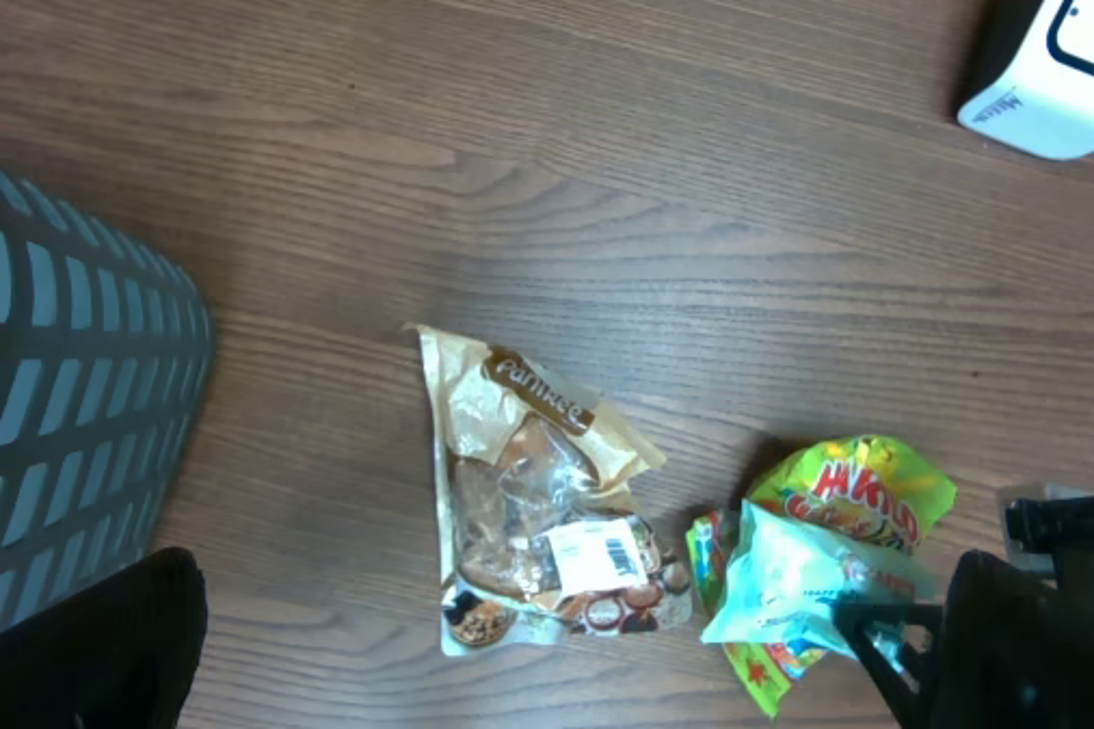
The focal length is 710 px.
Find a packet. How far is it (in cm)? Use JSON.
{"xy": [558, 567], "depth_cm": 39.2}
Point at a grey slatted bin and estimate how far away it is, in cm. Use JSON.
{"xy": [39, 325], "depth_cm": 21.0}
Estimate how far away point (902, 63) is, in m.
0.455
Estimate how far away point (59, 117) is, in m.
0.405
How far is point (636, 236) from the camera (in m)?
0.436
